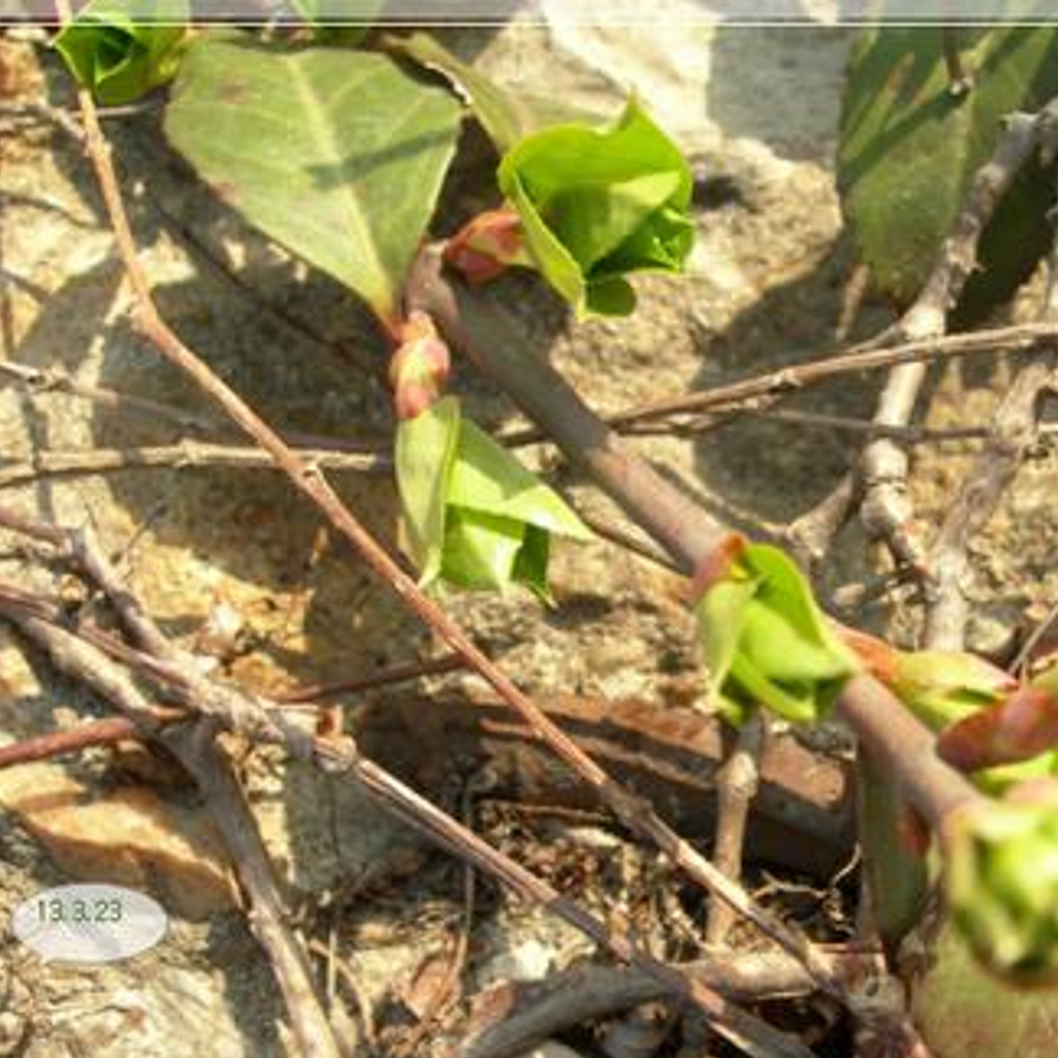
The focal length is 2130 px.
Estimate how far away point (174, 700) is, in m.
0.320
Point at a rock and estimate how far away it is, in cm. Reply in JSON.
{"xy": [122, 837], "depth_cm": 32.2}
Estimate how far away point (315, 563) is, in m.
0.344
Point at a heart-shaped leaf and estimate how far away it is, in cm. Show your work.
Position in the image: (318, 151)
Edge pixels: (184, 57), (426, 226)
Size in pixels = √((426 - 184)² + (226 - 57)²) = 295 px
Actual size ≈ 4.5 cm
Distance = focal length × actual size / size in pixels = 2130 × 4.5 / 295 = 32.5 cm
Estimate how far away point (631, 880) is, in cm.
31.5
